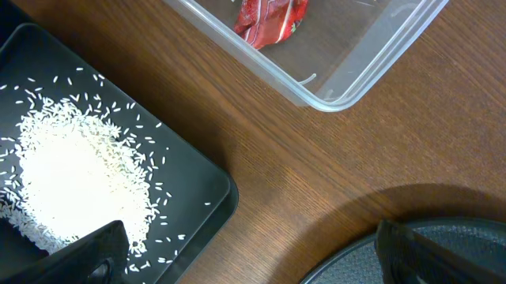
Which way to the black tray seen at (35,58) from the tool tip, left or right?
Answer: Left.
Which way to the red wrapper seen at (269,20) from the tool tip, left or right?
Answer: Right.
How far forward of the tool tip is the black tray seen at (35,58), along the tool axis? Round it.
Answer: Approximately 17 cm.
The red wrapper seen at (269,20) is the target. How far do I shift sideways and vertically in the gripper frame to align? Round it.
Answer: Right 1 cm and up 7 cm.
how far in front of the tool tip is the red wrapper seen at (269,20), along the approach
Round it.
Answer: Approximately 17 cm.
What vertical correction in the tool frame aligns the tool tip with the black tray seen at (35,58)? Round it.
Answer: Up 4 cm.
